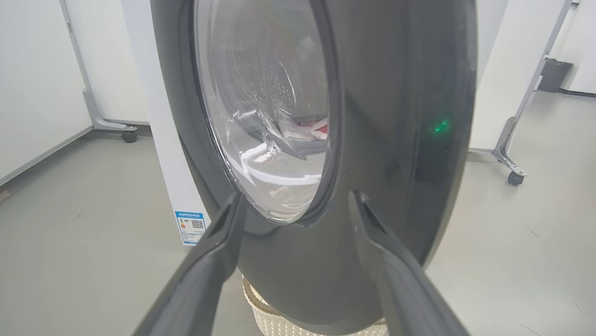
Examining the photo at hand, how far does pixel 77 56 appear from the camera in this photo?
1.01 m

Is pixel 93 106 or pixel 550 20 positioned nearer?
pixel 550 20

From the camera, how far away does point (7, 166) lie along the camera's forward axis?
824 mm

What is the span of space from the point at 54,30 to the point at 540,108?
3215mm

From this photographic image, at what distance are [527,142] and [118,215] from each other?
2025 millimetres

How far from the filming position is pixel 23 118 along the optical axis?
857 millimetres

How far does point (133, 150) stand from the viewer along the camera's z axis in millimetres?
1137

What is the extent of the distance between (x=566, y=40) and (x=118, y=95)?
12.065ft

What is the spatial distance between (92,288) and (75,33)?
3.224 ft

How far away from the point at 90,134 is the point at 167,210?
813 mm

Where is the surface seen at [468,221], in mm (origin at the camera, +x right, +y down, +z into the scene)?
(563, 176, 859)

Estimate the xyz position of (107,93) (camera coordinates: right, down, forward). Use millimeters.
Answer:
(-817, -318, 1096)

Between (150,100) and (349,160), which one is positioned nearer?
(349,160)

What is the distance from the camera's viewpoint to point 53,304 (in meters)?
0.53

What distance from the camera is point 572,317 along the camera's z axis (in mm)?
572

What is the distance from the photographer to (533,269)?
0.69 m

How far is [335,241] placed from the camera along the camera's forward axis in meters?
0.16

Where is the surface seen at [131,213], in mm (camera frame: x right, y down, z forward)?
(-514, 142, 795)

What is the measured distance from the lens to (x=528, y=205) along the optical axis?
0.96 meters

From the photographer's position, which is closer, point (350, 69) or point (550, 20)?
point (350, 69)

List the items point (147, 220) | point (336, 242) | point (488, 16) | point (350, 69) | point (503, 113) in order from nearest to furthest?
1. point (350, 69)
2. point (336, 242)
3. point (488, 16)
4. point (147, 220)
5. point (503, 113)

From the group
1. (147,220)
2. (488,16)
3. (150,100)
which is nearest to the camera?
(488,16)

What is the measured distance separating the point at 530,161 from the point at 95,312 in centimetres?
178.9
